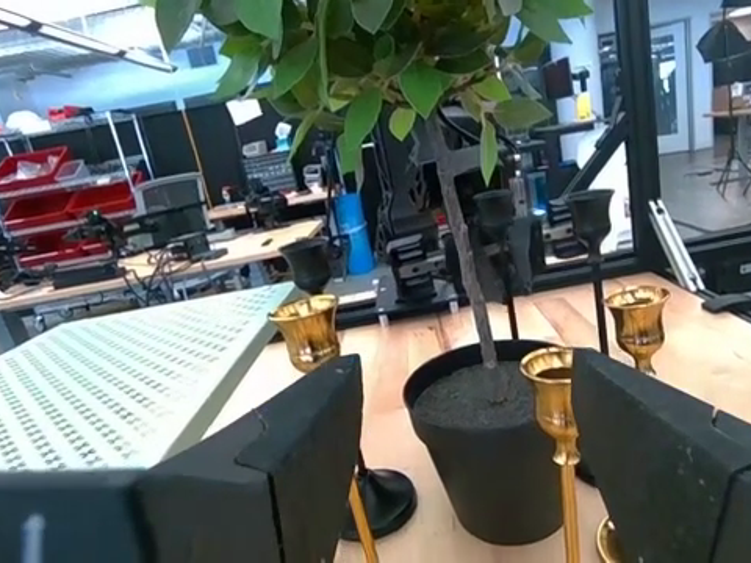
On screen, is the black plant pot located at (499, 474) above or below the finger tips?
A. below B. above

A.

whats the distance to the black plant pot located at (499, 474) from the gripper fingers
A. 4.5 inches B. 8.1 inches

B.

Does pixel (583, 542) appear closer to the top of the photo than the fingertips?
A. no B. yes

A.

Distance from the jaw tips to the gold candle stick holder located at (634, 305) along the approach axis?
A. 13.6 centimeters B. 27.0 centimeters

A.

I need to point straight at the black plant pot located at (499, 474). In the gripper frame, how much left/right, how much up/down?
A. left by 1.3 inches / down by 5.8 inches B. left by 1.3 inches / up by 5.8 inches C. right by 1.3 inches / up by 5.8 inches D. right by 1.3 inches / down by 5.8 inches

D.

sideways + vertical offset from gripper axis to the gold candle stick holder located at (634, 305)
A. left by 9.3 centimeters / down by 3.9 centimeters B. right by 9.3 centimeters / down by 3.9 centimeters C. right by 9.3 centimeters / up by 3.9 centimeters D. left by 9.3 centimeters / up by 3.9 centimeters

B.

